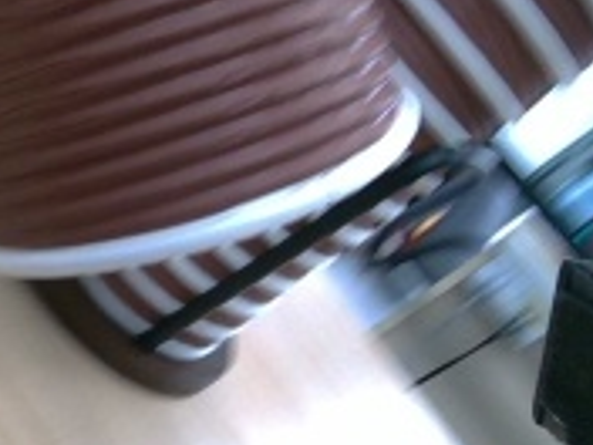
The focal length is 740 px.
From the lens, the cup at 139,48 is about 94 mm away.
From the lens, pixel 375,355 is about 487 mm away.
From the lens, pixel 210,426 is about 261 mm away.
